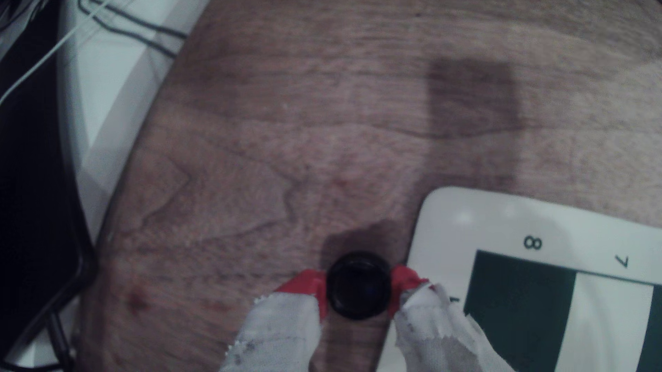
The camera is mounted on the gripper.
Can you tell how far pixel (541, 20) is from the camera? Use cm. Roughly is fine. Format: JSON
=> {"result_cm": 16}
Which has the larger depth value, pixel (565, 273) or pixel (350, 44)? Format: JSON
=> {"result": "pixel (350, 44)"}
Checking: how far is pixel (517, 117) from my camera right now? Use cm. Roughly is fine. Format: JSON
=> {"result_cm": 14}
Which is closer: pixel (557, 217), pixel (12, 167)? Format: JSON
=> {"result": "pixel (557, 217)"}
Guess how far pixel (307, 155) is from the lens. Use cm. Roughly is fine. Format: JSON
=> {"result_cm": 15}
